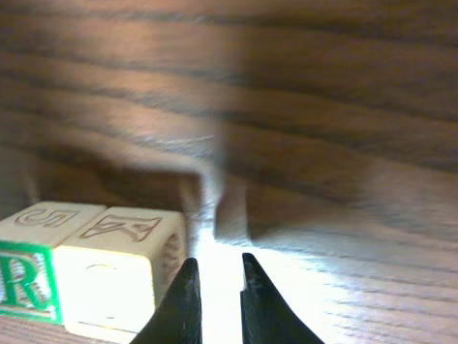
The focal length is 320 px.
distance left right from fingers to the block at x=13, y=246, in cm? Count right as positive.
-5.9
